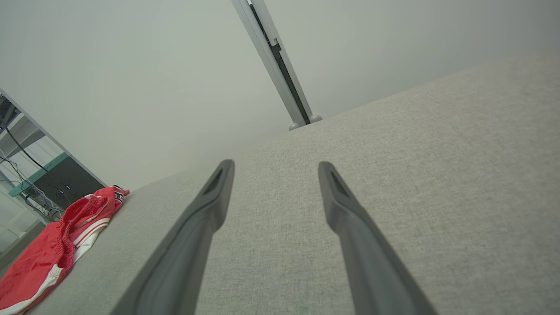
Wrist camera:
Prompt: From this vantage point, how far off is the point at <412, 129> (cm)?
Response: Seen from the camera, the point at <412, 129> lies at a depth of 25.7 centimeters.

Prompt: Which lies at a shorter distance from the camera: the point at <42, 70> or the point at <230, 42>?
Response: Between the point at <230, 42> and the point at <42, 70>, the nearer to the camera turns out to be the point at <230, 42>.

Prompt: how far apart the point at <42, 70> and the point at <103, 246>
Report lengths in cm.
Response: The estimated distance from the point at <103, 246> to the point at <42, 70> is 77.0 centimeters.

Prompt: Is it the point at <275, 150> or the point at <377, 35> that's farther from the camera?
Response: Of the point at <275, 150> and the point at <377, 35>, the one with the larger depth is the point at <377, 35>.

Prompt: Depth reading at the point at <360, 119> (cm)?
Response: The estimated depth of the point at <360, 119> from the camera is 34.0 centimeters.

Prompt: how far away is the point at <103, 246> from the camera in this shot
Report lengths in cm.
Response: In this image, the depth of the point at <103, 246> is roughly 38.9 centimeters.

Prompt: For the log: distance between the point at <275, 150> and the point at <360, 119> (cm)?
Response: The distance separating the point at <275, 150> and the point at <360, 119> is roughly 14.9 centimeters.

